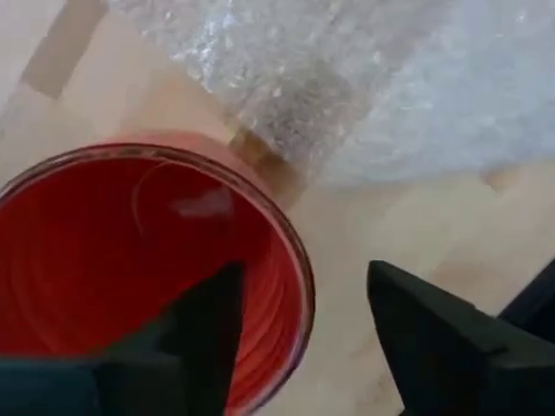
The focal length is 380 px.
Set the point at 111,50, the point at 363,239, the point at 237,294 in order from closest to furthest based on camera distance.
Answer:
the point at 237,294 < the point at 111,50 < the point at 363,239

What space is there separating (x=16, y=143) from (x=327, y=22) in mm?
157

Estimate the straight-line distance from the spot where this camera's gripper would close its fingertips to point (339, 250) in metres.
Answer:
0.11

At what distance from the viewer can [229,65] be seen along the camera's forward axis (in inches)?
6.97

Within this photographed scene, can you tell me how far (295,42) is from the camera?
178mm

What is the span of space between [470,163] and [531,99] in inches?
1.82

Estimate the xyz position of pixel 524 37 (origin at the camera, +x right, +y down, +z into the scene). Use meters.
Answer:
(0.128, -0.088, 0.194)

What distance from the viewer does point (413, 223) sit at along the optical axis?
0.722ft

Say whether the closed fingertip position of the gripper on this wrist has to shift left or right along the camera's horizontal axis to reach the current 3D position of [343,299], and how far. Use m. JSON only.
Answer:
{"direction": "right", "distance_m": 0.032}

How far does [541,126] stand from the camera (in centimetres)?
21.2

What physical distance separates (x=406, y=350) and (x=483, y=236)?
0.18 meters

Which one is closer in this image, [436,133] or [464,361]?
[464,361]

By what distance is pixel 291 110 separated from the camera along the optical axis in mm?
188

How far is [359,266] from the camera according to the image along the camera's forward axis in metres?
0.22

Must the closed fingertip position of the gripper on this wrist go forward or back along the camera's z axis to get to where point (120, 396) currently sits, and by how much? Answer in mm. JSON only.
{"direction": "back", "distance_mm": 73}

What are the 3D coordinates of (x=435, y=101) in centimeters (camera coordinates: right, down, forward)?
(8.3, -5.6, 19.8)

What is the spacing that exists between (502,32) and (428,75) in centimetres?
4.3

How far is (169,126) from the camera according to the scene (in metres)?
0.18

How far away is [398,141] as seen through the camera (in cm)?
20.2

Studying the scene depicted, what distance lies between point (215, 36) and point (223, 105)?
31 millimetres

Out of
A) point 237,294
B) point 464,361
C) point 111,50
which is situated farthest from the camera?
point 111,50

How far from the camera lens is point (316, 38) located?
0.587ft

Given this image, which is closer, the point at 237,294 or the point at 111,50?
the point at 237,294

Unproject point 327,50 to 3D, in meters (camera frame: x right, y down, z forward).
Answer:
(0.024, -0.076, 0.181)

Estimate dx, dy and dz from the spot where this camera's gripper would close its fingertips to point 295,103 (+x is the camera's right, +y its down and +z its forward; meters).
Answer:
(0.000, -0.072, 0.078)

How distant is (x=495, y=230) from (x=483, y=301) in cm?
5.0

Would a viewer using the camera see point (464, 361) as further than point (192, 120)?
No
